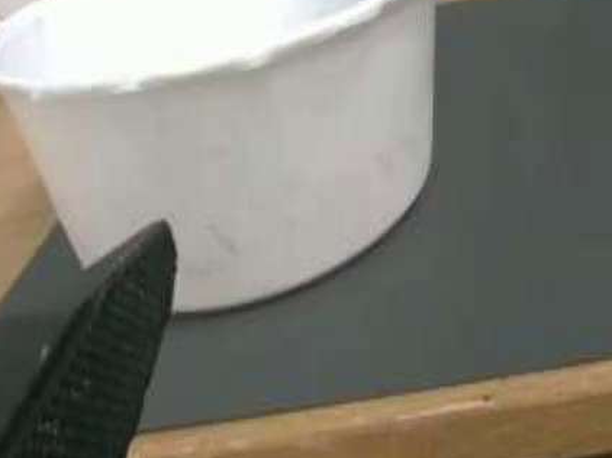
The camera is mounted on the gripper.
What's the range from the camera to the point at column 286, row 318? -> 13.6 in
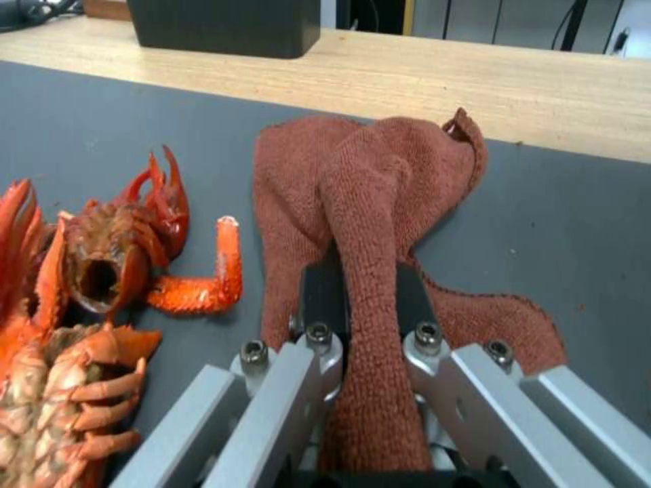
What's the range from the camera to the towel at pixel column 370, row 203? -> 4.8 in
